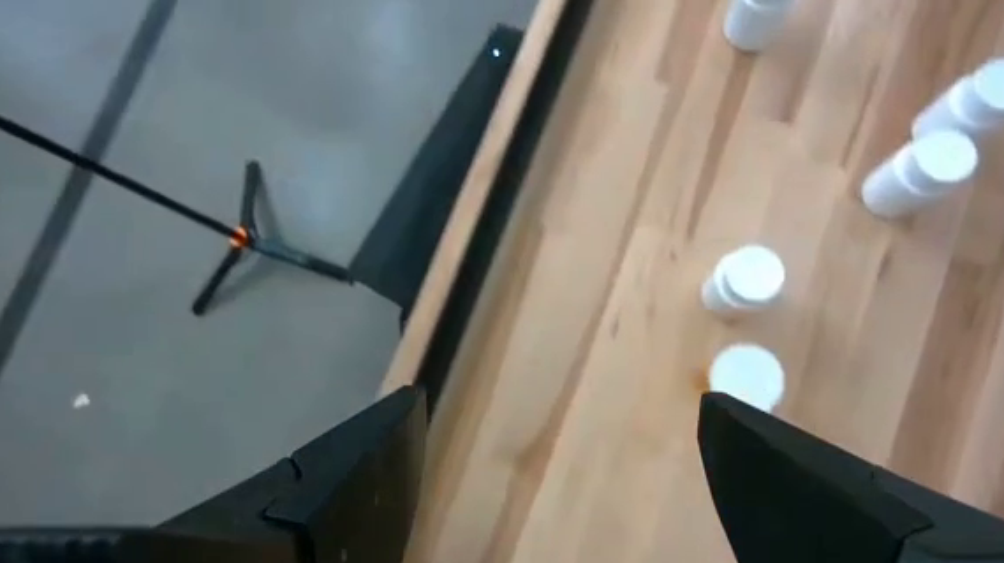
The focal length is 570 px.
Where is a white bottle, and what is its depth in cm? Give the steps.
Location: (992, 95)
Edge pixels: (959, 79), (989, 129)
Size in pixels = √((989 − 959)² + (129 − 79)²) = 58 px
True size ≈ 3.8 cm
Depth = focal length × true size ÷ size in pixels = 570 × 3.8 ÷ 58 = 37.3 cm
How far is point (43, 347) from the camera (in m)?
1.421
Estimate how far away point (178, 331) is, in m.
1.389
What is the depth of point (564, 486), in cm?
42.0
